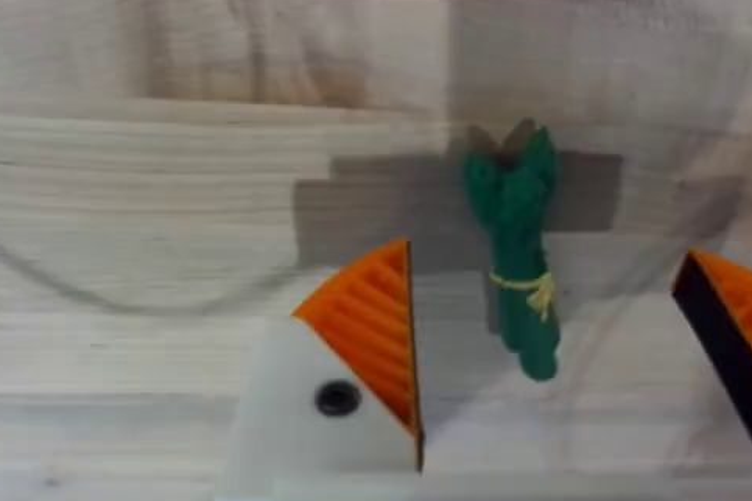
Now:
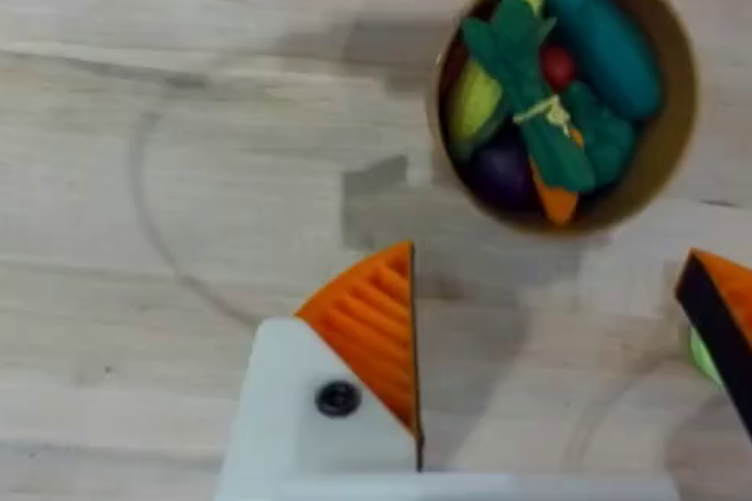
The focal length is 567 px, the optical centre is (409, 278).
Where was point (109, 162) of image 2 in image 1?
out of view
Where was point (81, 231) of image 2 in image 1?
out of view
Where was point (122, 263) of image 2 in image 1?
out of view
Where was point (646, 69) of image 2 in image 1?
out of view
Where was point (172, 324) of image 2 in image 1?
out of view
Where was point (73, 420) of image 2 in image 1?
out of view
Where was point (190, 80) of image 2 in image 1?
out of view
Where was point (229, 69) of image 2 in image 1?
out of view
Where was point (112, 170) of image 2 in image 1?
out of view
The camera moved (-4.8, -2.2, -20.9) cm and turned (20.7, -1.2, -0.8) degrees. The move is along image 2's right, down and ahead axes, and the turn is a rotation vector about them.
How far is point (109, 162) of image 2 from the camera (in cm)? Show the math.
Match in image 1: out of view, so can't triangulate
Estimated depth ≈ 39.3 cm
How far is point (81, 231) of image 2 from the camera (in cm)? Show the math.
Match in image 1: out of view, so can't triangulate
Estimated depth ≈ 39.6 cm
